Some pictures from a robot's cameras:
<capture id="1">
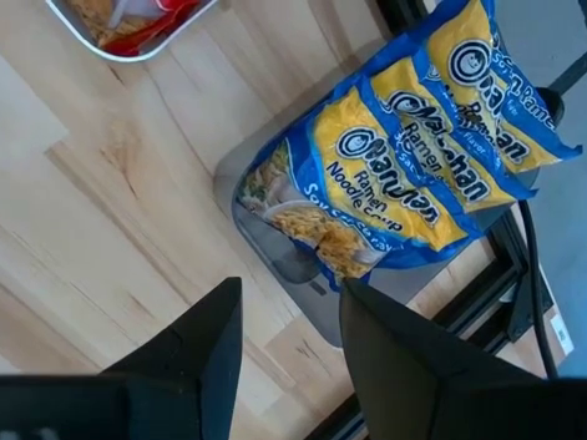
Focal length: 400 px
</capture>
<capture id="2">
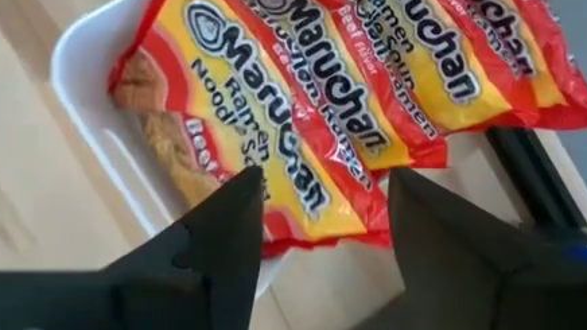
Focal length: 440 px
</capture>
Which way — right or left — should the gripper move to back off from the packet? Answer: Right
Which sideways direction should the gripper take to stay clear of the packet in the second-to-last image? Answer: Left
